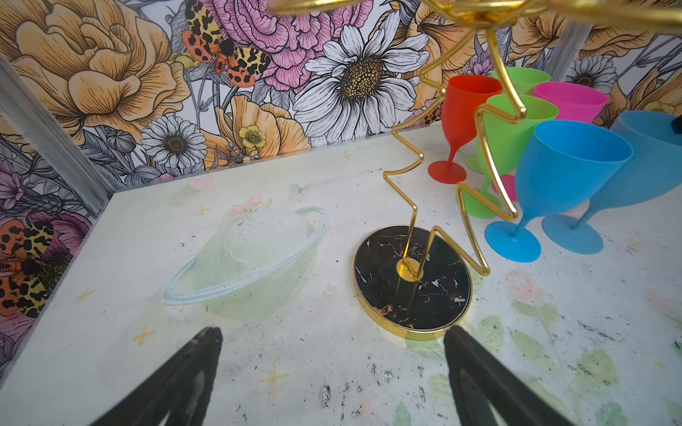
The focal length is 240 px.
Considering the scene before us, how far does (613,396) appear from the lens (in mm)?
238

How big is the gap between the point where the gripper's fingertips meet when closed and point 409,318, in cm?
22.3

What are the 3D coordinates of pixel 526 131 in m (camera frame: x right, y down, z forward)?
(0.247, -0.087, 0.304)

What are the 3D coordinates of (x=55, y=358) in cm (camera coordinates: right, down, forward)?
(-34.2, 17.8, 29.6)

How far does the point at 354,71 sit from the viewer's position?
0.547m

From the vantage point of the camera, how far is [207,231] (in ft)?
1.410

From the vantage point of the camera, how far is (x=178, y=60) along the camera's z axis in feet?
1.485

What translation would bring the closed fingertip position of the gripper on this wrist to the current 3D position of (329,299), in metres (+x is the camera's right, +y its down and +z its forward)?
(-0.003, 0.069, 0.232)

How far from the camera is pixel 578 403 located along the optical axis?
0.776 ft

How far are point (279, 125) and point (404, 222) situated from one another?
1.197 ft

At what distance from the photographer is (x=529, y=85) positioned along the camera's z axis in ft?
1.223

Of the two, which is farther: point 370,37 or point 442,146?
point 442,146

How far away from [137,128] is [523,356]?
28.84 inches

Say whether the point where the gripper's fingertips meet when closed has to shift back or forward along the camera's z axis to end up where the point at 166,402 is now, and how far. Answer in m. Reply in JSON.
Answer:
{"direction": "back", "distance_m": 0.027}

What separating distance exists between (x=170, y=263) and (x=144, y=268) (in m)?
0.040

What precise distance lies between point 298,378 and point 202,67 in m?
0.524

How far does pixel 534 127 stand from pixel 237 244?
1.483 feet

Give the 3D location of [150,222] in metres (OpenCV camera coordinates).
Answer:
(-0.345, 0.031, 0.455)

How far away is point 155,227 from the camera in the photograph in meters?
0.444

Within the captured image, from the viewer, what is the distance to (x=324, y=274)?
1.160 feet

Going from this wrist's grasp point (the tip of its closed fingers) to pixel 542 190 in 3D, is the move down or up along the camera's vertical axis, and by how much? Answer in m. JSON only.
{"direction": "up", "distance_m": 0.067}

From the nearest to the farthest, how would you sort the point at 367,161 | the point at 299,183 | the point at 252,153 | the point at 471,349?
the point at 471,349 → the point at 299,183 → the point at 367,161 → the point at 252,153

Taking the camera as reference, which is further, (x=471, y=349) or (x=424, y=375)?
(x=424, y=375)

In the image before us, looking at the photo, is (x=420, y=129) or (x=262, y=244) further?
(x=420, y=129)

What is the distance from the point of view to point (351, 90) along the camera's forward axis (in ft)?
1.876

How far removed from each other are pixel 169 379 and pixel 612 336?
43.1cm

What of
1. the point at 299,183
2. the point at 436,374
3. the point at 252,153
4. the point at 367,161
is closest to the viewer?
the point at 436,374
